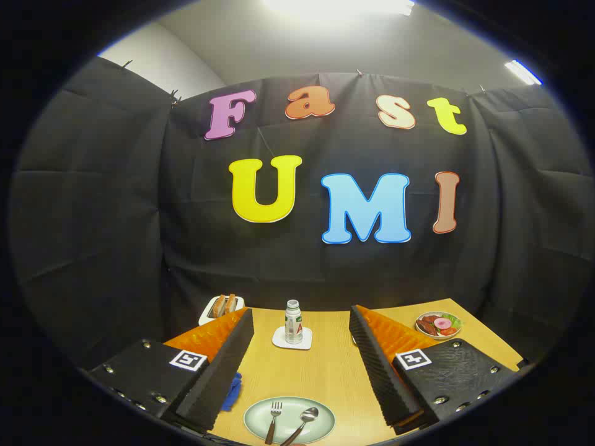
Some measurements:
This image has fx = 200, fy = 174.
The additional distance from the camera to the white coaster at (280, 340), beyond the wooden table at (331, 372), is 15 centimeters.
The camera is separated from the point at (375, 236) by 72 centimeters.
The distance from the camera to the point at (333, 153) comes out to 70 centimeters.
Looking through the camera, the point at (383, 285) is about 75 centimeters away.
